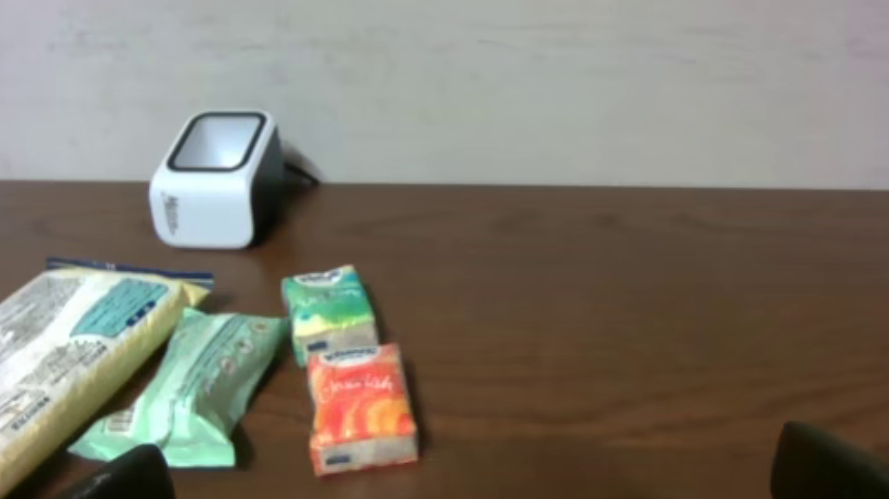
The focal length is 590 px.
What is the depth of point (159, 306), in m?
0.374
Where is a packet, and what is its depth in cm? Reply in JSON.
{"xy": [363, 437], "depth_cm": 28.7}
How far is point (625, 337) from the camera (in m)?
0.393
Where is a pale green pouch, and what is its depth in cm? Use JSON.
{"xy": [184, 412], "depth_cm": 29.1}
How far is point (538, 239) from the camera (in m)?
0.511
